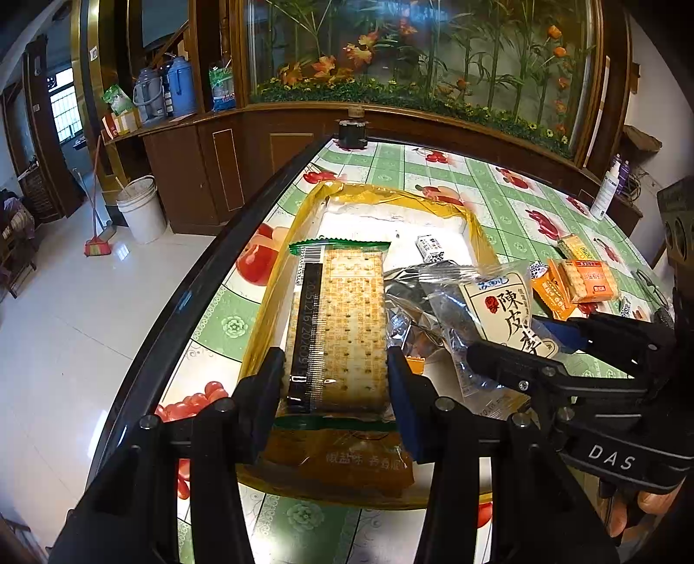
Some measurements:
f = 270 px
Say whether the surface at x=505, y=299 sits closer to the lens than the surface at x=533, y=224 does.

yep

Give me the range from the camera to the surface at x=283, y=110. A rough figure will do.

1050 mm

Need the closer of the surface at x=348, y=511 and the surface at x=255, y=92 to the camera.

the surface at x=348, y=511

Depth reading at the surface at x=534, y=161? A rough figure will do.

950 mm

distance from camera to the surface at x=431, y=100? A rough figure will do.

957 mm

